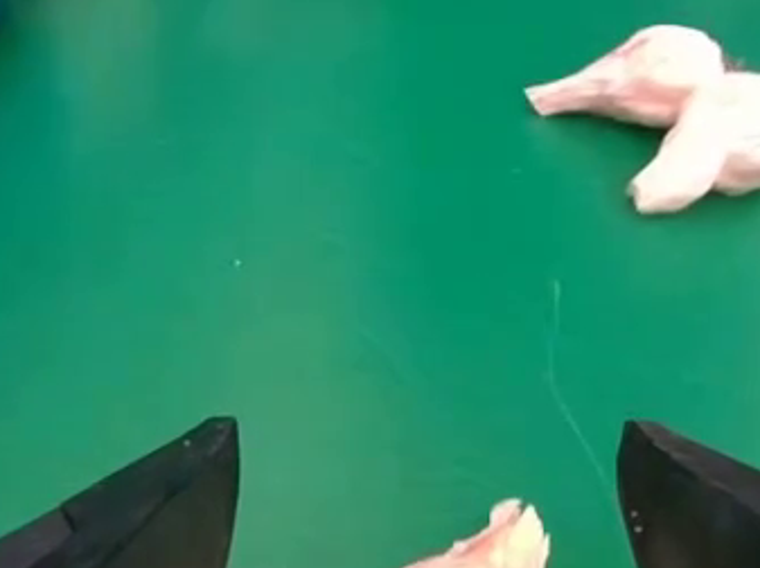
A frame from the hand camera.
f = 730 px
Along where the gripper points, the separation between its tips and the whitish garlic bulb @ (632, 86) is 195mm.
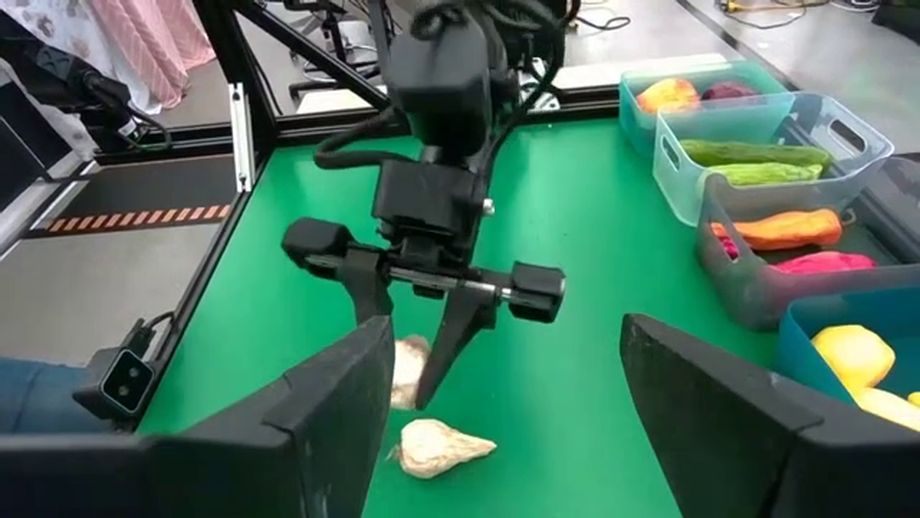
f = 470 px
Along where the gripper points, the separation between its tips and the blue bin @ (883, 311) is 236mm.
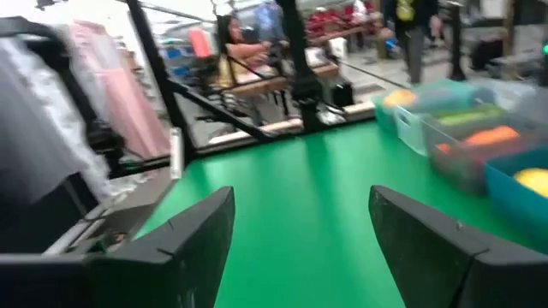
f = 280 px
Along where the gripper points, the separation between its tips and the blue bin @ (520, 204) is 158mm.
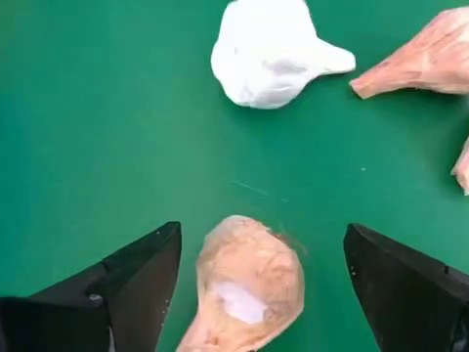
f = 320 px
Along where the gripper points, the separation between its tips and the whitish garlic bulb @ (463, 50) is 58mm.
